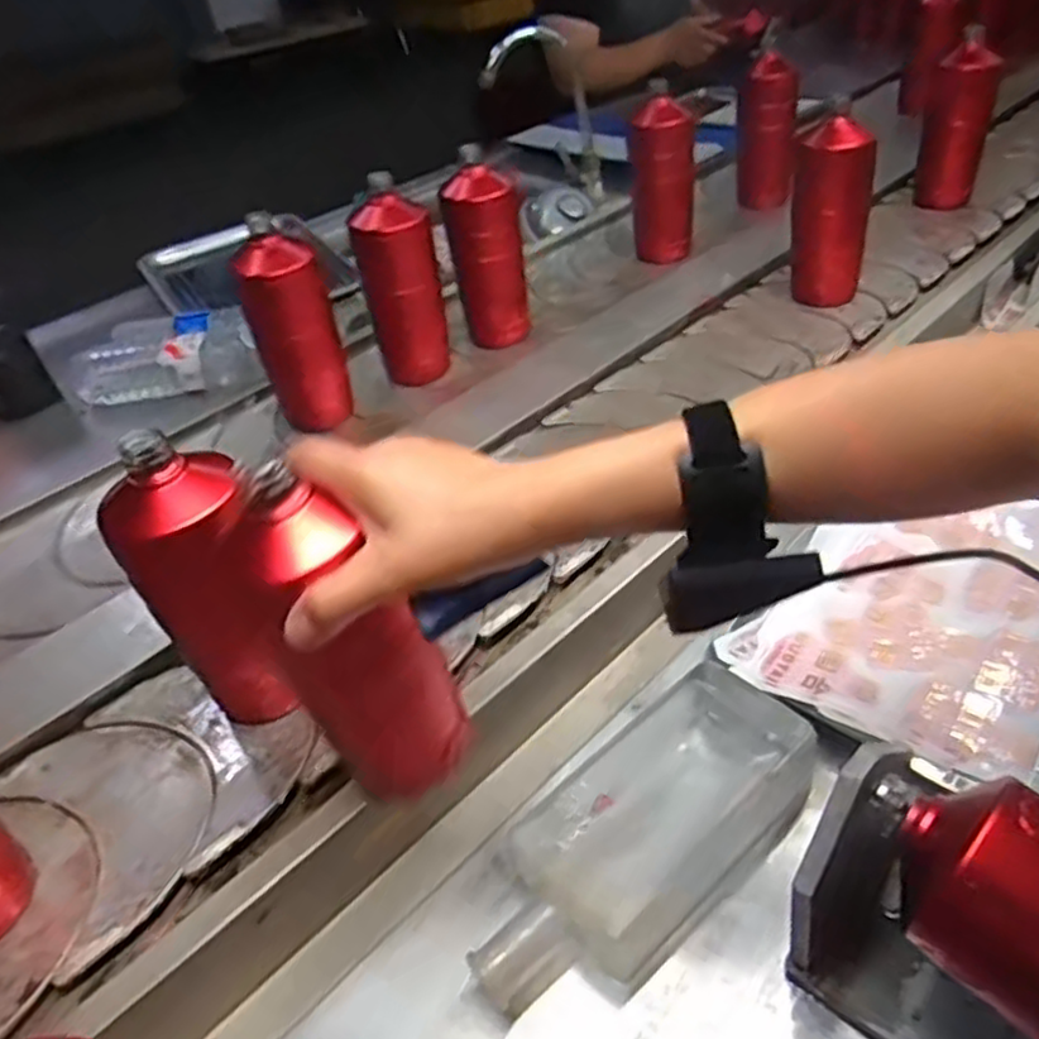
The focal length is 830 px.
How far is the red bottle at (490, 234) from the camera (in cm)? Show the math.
Edge pixels: (469, 143), (513, 345)
Real span ≈ 22.5 cm
Span in pixels = √((513 − 469)² + (345 − 143)²) = 207 px
Distance = focal length × real span ÷ span in pixels = 830 × 22.5 ÷ 207 = 90.2 cm
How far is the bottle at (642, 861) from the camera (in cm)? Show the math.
Edge pixels: (780, 701), (486, 1002)
Real span ≈ 24.0 cm
Span in pixels = √((780 − 486)² + (1002 − 701)²) = 421 px
Distance = focal length × real span ÷ span in pixels = 830 × 24.0 ÷ 421 = 47.3 cm
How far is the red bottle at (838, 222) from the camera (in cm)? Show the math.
Edge pixels: (843, 110), (819, 309)
Real span ≈ 22.1 cm
Span in pixels = √((843 − 819)² + (309 − 110)²) = 200 px
Distance = focal length × real span ÷ span in pixels = 830 × 22.1 ÷ 200 = 91.7 cm
